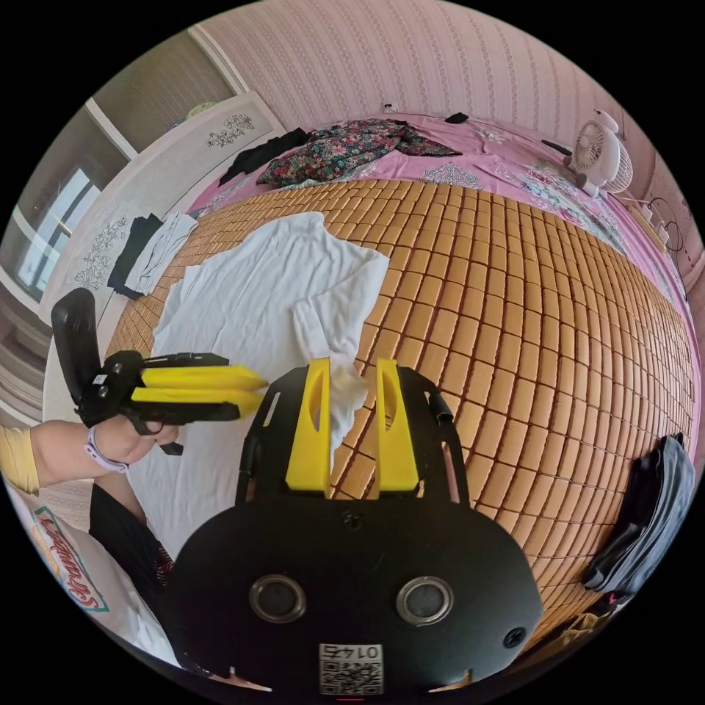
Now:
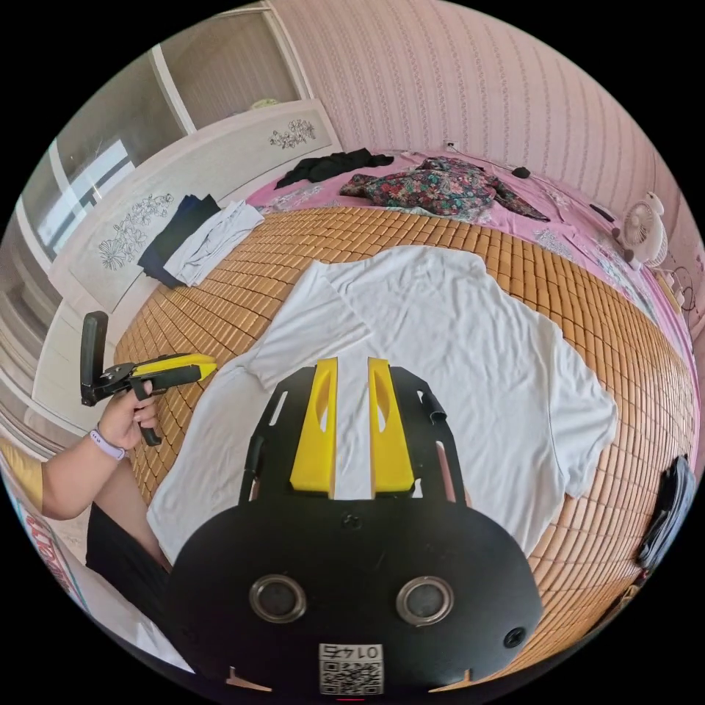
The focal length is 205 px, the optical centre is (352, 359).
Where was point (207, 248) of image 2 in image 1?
[154, 261]
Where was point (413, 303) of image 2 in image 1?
[256, 275]
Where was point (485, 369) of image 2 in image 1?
[291, 319]
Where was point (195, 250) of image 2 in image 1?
[146, 264]
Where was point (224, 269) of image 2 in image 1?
[167, 276]
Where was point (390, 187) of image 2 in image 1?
[280, 169]
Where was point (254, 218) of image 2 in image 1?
[189, 224]
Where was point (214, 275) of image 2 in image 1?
[161, 282]
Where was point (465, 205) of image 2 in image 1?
[351, 164]
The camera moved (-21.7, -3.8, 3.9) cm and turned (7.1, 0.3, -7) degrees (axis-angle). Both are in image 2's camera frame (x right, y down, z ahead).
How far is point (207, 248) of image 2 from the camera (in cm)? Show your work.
Same point in image 1: (154, 261)
Lens distortion: too large to triangulate
Estimated depth ≈ 44.3 cm
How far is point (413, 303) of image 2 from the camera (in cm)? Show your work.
Same point in image 1: (256, 275)
Lens distortion: too large to triangulate
Estimated depth ≈ 26.0 cm
